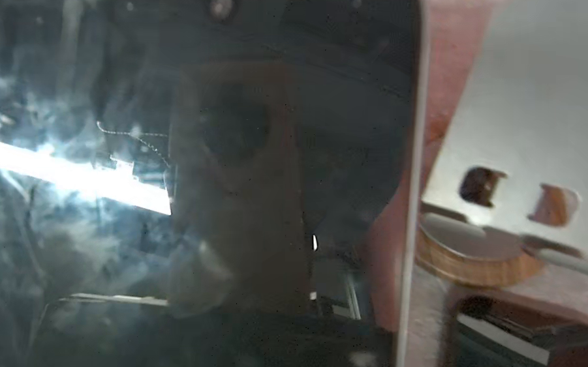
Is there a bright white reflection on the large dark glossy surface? Yes, there is.
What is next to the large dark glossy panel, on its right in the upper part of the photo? A silvery metal piece with two squarish holes is next to the panel.
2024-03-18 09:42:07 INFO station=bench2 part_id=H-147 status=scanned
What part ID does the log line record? The log line records the part ID H-147.
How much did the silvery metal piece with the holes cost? The photo can't tell us what the metal piece cost.
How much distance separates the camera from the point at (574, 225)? 22.2 cm
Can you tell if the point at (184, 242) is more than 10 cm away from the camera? No
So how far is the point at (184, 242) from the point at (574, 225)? 20.2 cm
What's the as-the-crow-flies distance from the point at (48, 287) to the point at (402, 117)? 5.9 cm
